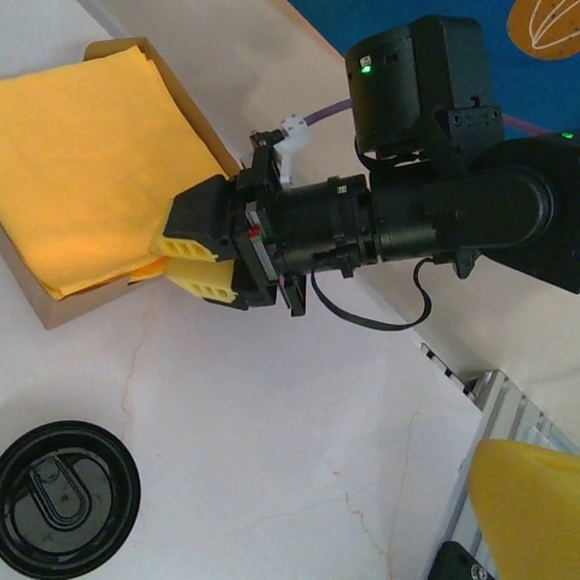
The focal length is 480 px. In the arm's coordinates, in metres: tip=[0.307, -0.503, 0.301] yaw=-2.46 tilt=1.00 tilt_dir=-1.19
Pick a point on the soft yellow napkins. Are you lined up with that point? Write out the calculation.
Soft yellow napkins: pixel (64, 157)
Spot straight below the gripper: (67, 517)
Gap right in the picture ≈ -0.042 m
Gap up in the picture ≈ 0.264 m
Picture right, in the arm's axes = (cos(yaw), sin(yaw)) = (cos(-2.46), sin(-2.46)) = (-0.777, -0.630)
Picture up, in the arm's axes = (-sin(yaw), cos(yaw)) = (0.630, -0.777)
Move = gap right · picture right + gap up · picture up = -0.042 · (-0.777, -0.630) + 0.264 · (0.630, -0.777) = (0.199, -0.179) m
Target = tip + move = (0.307, -0.503) + (0.199, -0.179) = (0.506, -0.682) m
Length of the move = √(0.199² + (-0.179)²) = 0.268 m
Lined up (within 0.02 m)? 0.268 ≥ 0.02, so no
